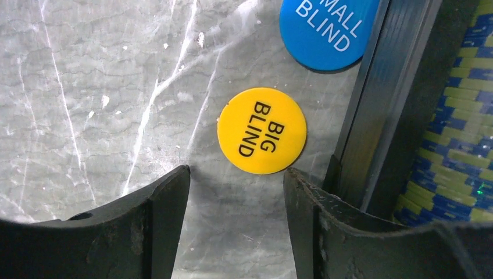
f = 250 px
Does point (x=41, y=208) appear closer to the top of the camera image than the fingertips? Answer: No.
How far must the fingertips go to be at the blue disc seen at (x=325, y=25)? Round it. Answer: About 4 in.
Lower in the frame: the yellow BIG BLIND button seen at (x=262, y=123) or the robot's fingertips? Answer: In the frame, the robot's fingertips appear lower than the yellow BIG BLIND button seen at (x=262, y=123).
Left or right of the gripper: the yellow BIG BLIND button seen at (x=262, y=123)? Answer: From what I can see, right.
